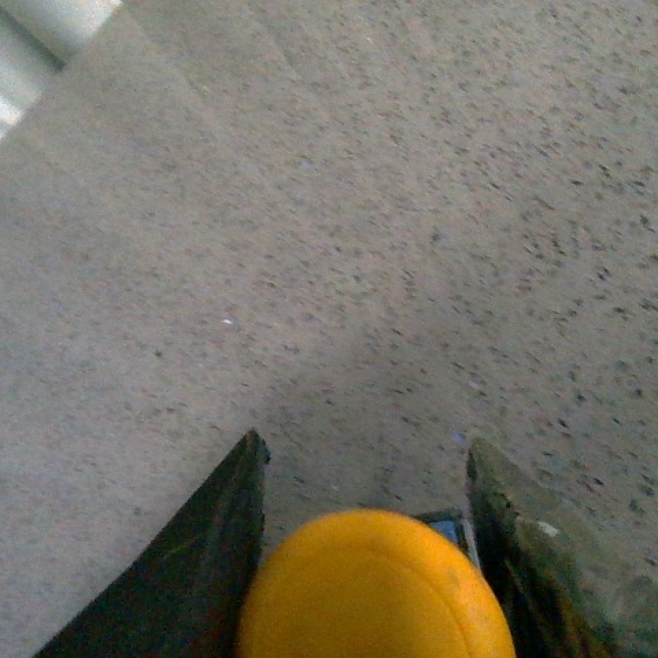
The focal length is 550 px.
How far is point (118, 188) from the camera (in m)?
0.305
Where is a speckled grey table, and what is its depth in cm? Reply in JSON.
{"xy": [450, 206], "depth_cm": 18.5}
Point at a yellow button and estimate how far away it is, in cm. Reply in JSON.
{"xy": [374, 587], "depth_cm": 6.7}
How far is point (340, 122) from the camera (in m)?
0.227
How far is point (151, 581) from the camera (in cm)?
6.4
